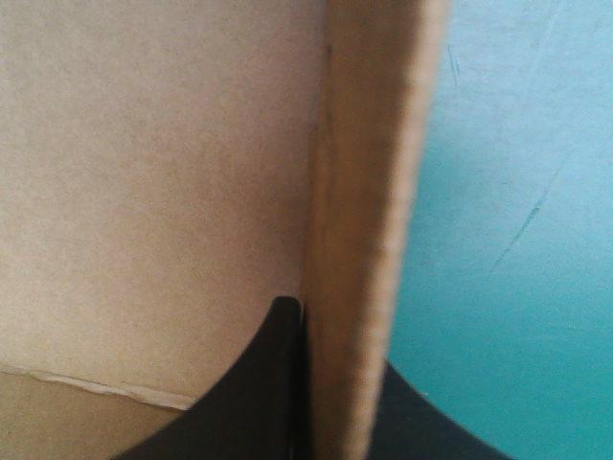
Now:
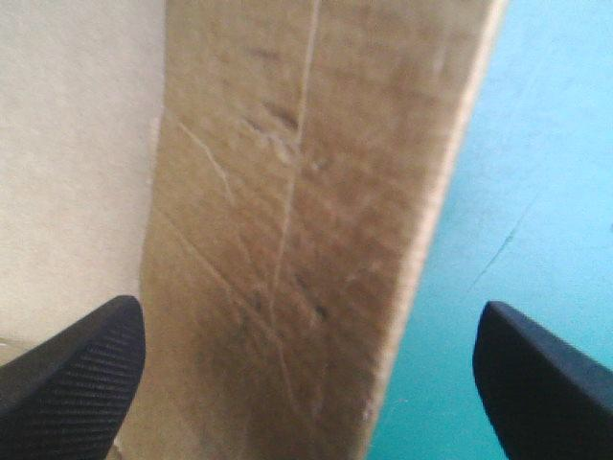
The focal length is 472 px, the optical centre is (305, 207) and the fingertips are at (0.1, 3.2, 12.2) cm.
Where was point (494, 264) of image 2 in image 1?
[520, 240]
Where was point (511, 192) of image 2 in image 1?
[535, 158]
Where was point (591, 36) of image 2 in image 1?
out of view
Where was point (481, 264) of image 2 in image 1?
[504, 241]
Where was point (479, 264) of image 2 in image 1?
[502, 241]
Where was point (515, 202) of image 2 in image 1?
[541, 169]
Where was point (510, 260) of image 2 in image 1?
[539, 233]
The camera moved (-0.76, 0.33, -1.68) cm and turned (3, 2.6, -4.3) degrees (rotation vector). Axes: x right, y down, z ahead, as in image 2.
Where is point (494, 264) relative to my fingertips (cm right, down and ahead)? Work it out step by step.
Match in image 1: (520, 240)
Lens distortion: small
Corrected for the turn = (520, 240) rotated by (-3, -2.6, 4.3) degrees = (492, 279)
Parallax in y = 279 - 264 = 15 px
Pixels from centre = 279 - 207 = 72 px
Depth = (focal length * move down - pixels from centre * move ahead) / parallax = (472 * 0.33 - 72 * (-1.68)) / 15 = (155.76 - (-120.96)) / 15 = 276.72 / 15 = 18.4 cm
Right of the camera = (x - centre x) * depth / focal length = (494 - 305) * 18.4 / 472 = 7.4 cm
Down from the camera = (y - centre y) * depth / focal length = (264 - 207) * 18.4 / 472 = 2.2 cm
From the fingertips = (right, down, depth) - fingertips = (7.4, 2.2, 18.4) - (0.1, 3.2, 12.2) = (7.3, -1.0, 6.2) cm
Would the fingertips close on that exact spot? no
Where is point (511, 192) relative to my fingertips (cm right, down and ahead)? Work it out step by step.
Match in image 1: (535, 158)
Lens distortion: small
Corrected for the turn = (535, 158) rotated by (-3, -2.6, 4.3) degrees = (510, 200)
Parallax in y = 200 - 192 = 8 px, too small to triangulate
Estimated depth: about 17.0 cm
Right of the camera = (x - centre x) * depth / focal length = (511 - 305) * 17.0 / 472 = 7.4 cm
Down from the camera = (y - centre y) * depth / focal length = (192 - 207) * 17.0 / 472 = -0.5 cm
From the fingertips = (right, down, depth) - fingertips = (7.4, -0.5, 17.0) - (0.1, 3.2, 12.2) = (7.3, -3.7, 4.8) cm
Would the fingertips close on that exact spot? no
